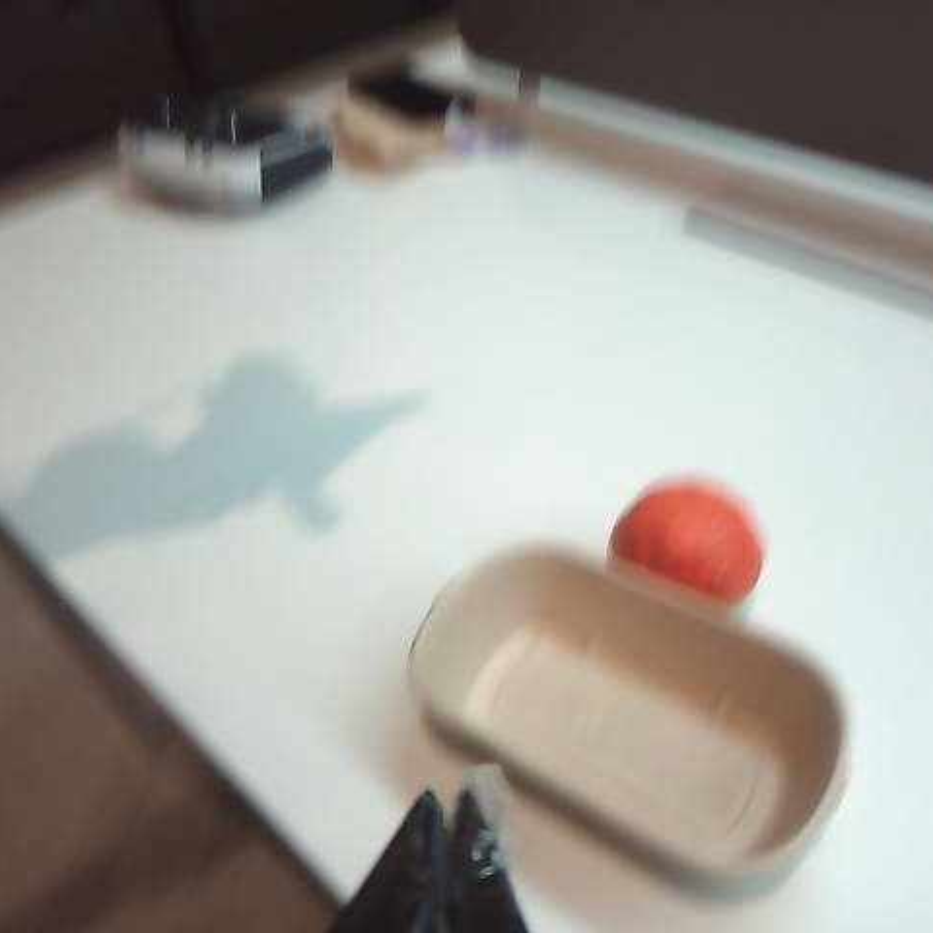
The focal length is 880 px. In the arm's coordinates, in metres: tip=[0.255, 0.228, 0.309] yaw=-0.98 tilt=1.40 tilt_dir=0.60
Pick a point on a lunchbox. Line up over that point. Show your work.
Lunchbox: at (632, 722)
Spot straight below the gripper: below the picture
Error right in the picture ≈ 0.037 m
Error up in the picture ≈ 0.187 m
Picture right, in the arm's axes = (cos(yaw), sin(yaw)) = (cos(-0.98), sin(-0.98)) = (0.557, -0.830)
Picture up, in the arm's axes = (-sin(yaw), cos(yaw)) = (0.830, 0.557)
Move = error right * picture right + error up * picture up = 0.037 * (0.557, -0.830) + 0.187 * (0.830, 0.557) = (0.176, 0.073) m
Target = tip + move = (0.255, 0.228) + (0.176, 0.073) = (0.431, 0.301) m
Length of the move = sqrt(0.176^2 + 0.073^2) = 0.191 m
Lined up before moving (within 0.02 m)? 0.191 >= 0.02, so no
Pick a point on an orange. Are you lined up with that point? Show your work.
Orange: at (685, 539)
Spot straight below the gripper: below the picture
Error right in the picture ≈ 0.064 m
Error up in the picture ≈ 0.246 m
Picture right, in the arm's axes = (cos(yaw), sin(yaw)) = (cos(-0.98), sin(-0.98)) = (0.557, -0.830)
Picture up, in the arm's axes = (-sin(yaw), cos(yaw)) = (0.830, 0.557)
Move = error right * picture right + error up * picture up = 0.064 * (0.557, -0.830) + 0.246 * (0.830, 0.557) = (0.240, 0.084) m
Target = tip + move = (0.255, 0.228) + (0.240, 0.084) = (0.495, 0.312) m
Length of the move = sqrt(0.240^2 + 0.084^2) = 0.254 m
Lined up (within 0.02 m)? 0.254 >= 0.02, so no
